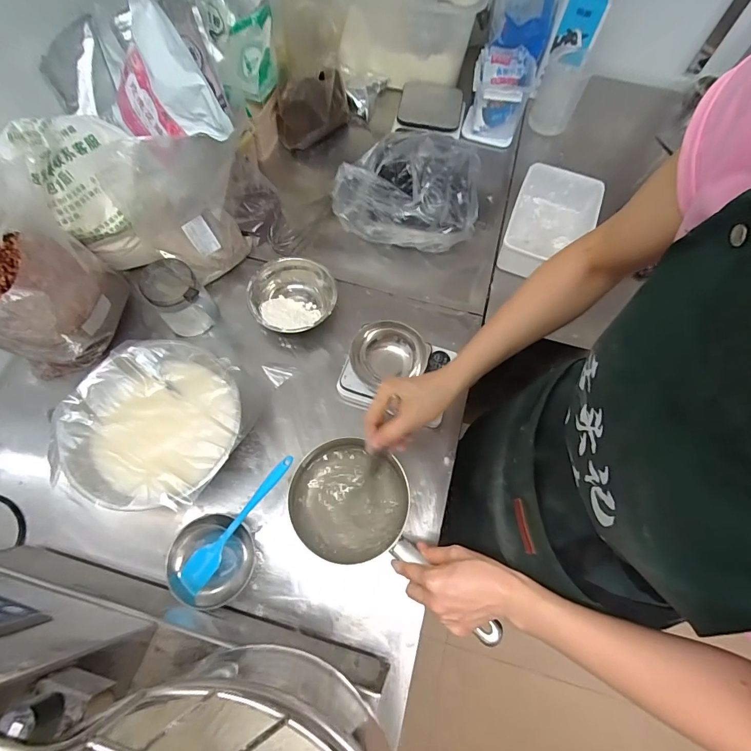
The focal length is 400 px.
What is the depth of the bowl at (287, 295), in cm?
69.9
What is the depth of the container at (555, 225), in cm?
75.8
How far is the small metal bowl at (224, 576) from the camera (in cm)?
53.9
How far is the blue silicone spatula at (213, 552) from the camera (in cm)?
53.6
